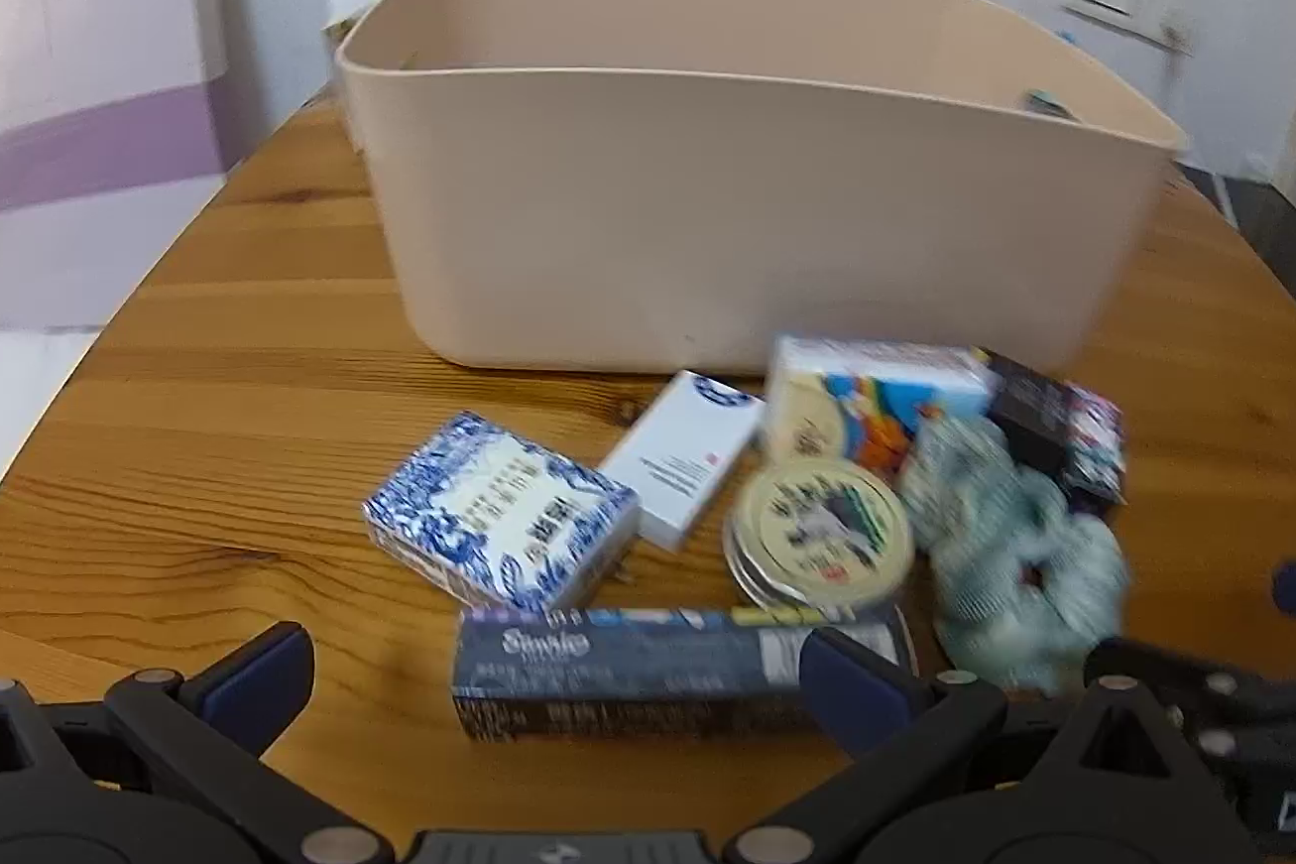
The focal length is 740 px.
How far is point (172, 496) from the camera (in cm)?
23.5
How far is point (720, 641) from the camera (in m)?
0.168
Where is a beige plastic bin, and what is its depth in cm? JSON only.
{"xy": [627, 162], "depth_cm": 18.5}
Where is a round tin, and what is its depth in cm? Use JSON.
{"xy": [819, 534], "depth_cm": 19.0}
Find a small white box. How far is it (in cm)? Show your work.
Position in the image: (698, 427)
Edge pixels: (634, 424), (720, 481)
Size in the image = sqrt((720 - 634)^2 + (481 - 424)^2) = 103 px
Physical size: about 3.2 cm
Depth = focal length * physical size / size in the image = 740 * 3.2 / 103 = 23.0 cm
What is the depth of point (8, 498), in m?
0.236
